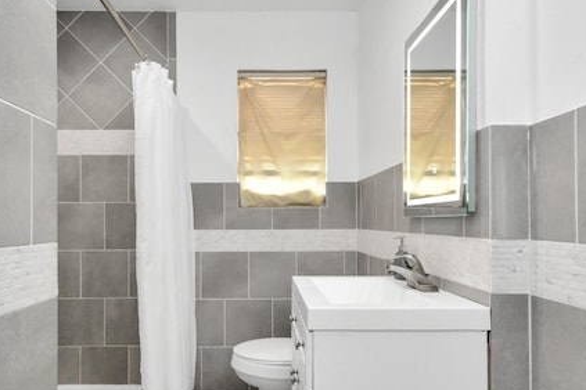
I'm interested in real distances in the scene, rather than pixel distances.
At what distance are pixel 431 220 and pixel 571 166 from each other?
2.06 feet

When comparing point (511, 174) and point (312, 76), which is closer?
point (511, 174)

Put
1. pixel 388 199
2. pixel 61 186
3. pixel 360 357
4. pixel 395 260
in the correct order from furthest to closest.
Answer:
pixel 61 186 > pixel 388 199 > pixel 395 260 > pixel 360 357

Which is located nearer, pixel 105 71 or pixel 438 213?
pixel 438 213

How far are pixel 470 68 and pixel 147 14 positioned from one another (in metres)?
2.25

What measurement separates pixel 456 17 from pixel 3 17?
123 centimetres

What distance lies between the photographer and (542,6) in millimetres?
1255

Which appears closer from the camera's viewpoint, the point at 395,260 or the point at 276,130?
the point at 395,260

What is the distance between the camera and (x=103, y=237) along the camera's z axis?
279 centimetres

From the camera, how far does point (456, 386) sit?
1.24 m

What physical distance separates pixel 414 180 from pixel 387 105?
2.00 feet

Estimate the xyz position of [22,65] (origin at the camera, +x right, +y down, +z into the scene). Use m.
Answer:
(-0.57, -0.28, 0.94)

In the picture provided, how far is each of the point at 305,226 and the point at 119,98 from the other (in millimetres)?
1443

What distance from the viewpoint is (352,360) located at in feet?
4.04

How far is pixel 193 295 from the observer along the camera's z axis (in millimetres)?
2647

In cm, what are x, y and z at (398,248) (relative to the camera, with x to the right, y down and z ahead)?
(47, 24, 207)

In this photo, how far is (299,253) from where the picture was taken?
292 centimetres

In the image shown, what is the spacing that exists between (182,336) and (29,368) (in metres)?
1.43

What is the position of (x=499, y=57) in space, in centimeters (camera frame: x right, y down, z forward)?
(56, -38, 131)

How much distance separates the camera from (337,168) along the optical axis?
2.97 meters

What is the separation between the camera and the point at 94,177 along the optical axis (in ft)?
9.21

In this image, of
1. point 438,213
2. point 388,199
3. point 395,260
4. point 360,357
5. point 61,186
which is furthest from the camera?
point 61,186

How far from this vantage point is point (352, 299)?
1774mm
